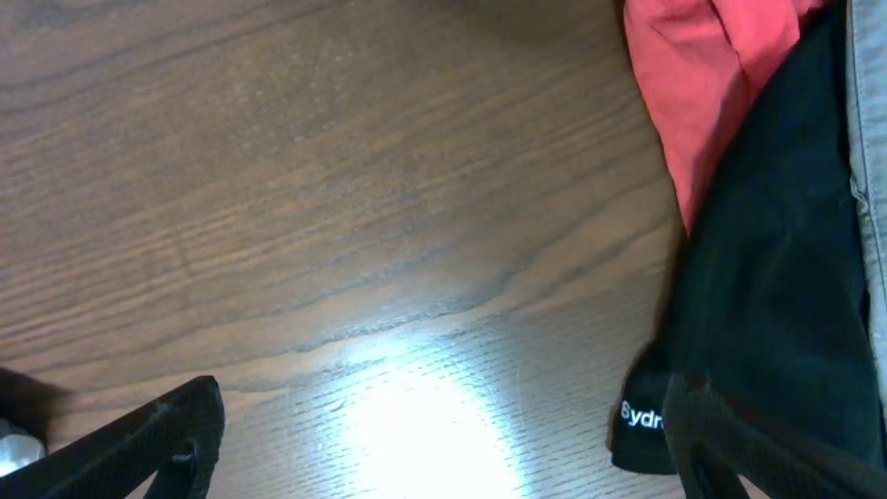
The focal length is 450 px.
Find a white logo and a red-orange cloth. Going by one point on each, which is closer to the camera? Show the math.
White logo: at (647, 417), depth ≈ 25.0 cm
Red-orange cloth: at (710, 46), depth ≈ 22.2 cm
Depths: 22.2 < 25.0
Closer to the camera: red-orange cloth
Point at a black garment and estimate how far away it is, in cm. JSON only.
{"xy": [765, 318], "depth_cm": 23.3}
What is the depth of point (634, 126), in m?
0.238
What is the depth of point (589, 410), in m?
0.263
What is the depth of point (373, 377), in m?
0.264
